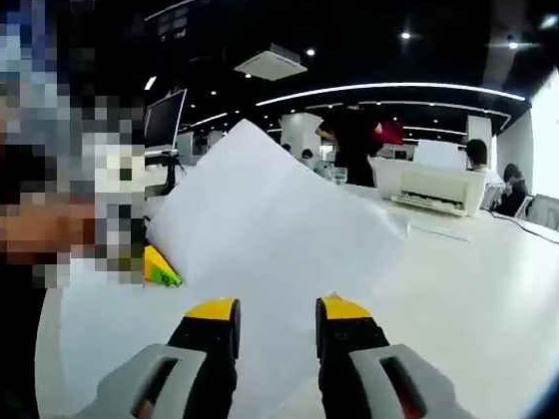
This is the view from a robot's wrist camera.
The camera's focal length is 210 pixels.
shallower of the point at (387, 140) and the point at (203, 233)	The point at (203, 233)
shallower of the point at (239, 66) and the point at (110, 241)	The point at (110, 241)
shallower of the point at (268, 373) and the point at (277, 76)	The point at (268, 373)
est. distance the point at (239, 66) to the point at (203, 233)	3.633 m
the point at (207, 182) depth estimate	0.176 m
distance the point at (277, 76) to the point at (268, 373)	4.011 m
